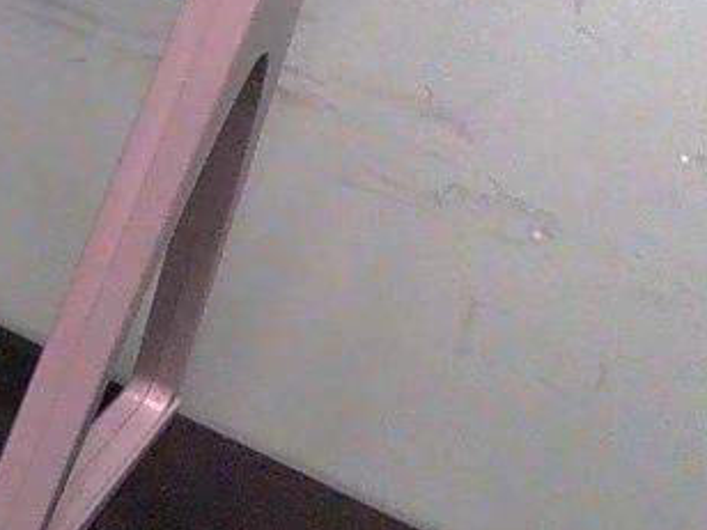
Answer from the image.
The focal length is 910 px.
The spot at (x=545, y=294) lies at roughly 41 cm from the camera.
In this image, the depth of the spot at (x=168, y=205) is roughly 26 cm.
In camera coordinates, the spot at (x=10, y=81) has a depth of 41 cm.
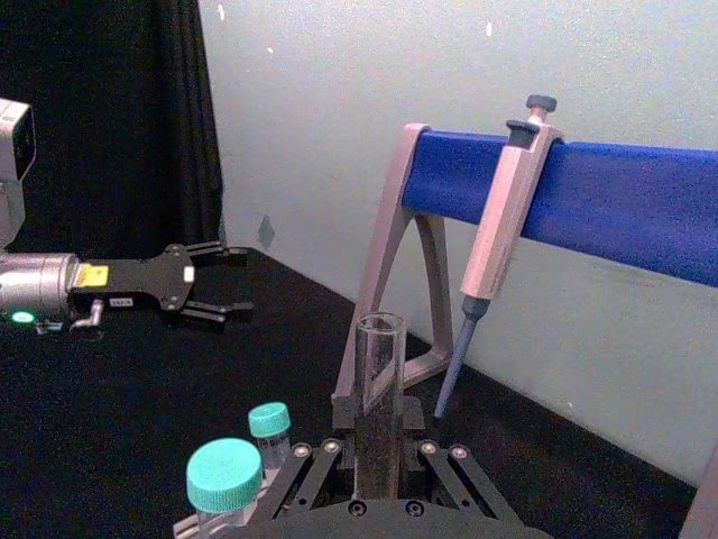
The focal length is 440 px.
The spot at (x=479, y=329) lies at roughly 50 cm from the camera.
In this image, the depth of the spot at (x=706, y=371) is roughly 34 cm.
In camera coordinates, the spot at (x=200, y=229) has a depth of 101 cm.
